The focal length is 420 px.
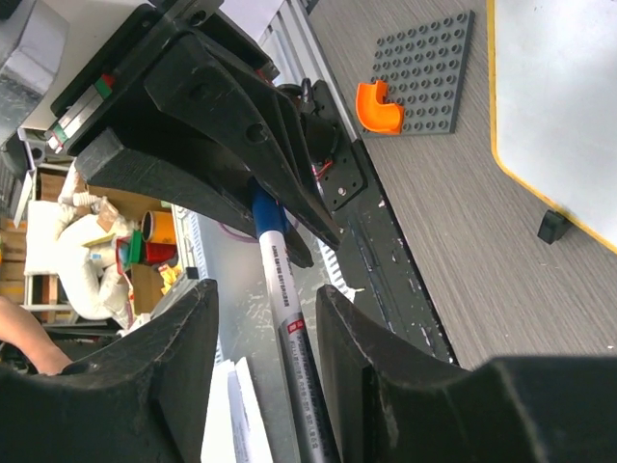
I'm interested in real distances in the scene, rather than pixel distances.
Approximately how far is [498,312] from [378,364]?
0.374 m

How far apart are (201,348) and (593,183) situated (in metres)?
0.303

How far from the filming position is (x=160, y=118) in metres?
0.149

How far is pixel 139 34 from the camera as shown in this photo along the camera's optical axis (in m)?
0.132

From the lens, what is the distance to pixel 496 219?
416 mm

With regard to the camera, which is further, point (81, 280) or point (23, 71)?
point (81, 280)

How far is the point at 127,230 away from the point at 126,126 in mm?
3131

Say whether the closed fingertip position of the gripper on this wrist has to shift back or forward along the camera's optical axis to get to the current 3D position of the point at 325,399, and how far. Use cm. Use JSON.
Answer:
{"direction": "back", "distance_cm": 3.0}

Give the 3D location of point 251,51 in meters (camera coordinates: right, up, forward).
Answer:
(-0.026, 0.080, 0.185)

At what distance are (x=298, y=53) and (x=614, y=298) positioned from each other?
551mm

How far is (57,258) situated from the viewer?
10.155 ft

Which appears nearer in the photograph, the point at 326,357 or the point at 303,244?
the point at 326,357

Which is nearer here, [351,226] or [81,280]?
[351,226]

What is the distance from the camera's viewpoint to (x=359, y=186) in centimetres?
54.9

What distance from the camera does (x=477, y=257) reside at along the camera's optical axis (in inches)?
16.76

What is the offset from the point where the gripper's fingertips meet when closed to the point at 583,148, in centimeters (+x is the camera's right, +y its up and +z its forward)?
(19.4, 7.4, 13.7)

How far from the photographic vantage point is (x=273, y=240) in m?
0.163

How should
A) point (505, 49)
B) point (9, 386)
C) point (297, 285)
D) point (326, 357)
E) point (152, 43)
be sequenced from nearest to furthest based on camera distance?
point (9, 386), point (326, 357), point (152, 43), point (505, 49), point (297, 285)

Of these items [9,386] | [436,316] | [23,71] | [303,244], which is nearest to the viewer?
[9,386]

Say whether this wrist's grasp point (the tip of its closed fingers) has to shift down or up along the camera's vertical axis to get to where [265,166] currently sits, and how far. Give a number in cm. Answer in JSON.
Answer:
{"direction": "up", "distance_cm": 4.6}

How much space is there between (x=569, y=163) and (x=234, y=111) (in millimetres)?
265

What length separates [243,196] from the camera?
0.183 meters

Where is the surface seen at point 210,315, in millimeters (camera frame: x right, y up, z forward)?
(-29, -25, 119)

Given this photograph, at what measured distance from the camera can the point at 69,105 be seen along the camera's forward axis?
0.445ft

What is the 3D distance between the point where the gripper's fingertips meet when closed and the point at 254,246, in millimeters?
597

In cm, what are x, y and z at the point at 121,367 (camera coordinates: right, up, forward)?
(-3.2, -2.4, 7.0)

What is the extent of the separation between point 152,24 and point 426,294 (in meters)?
0.405
